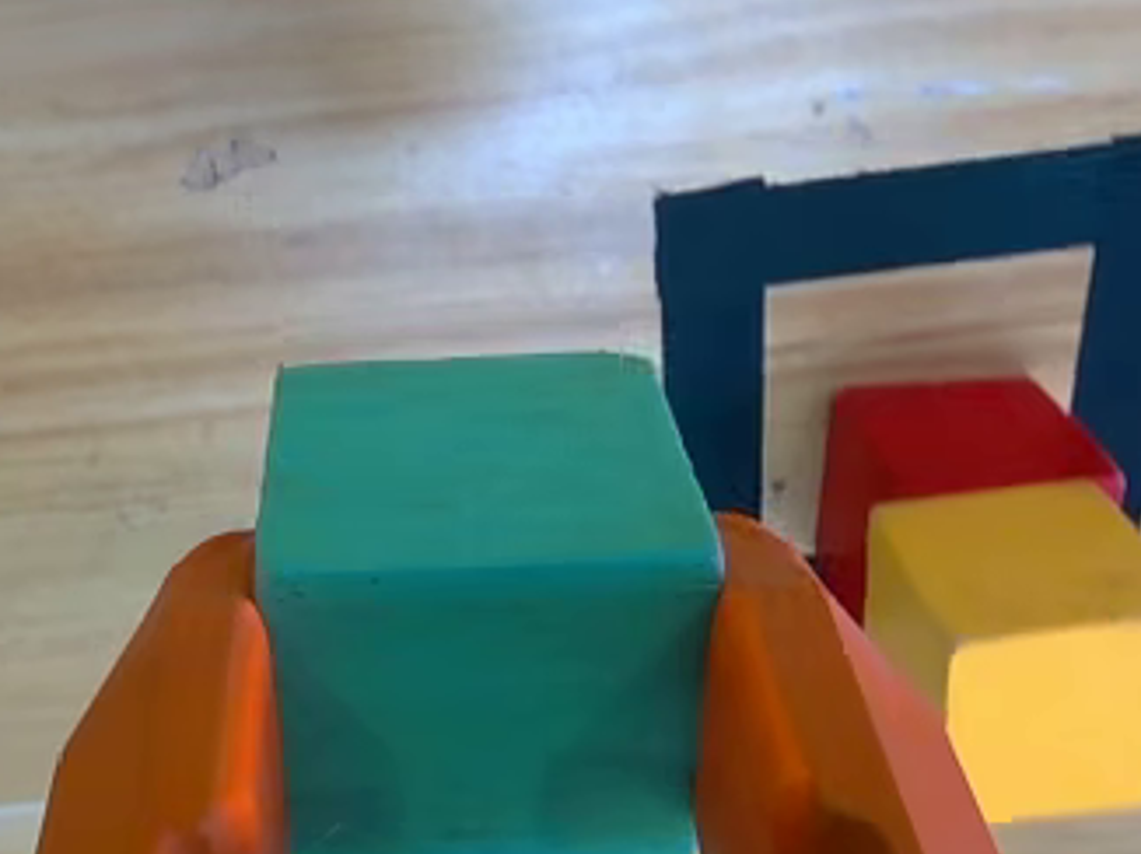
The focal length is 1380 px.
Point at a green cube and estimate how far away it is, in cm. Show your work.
Position in the image: (481, 614)
Edge pixels: (271, 634), (711, 615)
Apparent size = √((711 − 271)² + (634 − 615)²) = 440 px
Actual size ≈ 3.9 cm
Distance = focal length × actual size / apparent size = 1380 × 3.9 / 440 = 12.2 cm
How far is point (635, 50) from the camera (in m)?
0.238
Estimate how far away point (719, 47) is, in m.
0.238
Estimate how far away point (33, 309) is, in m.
0.260
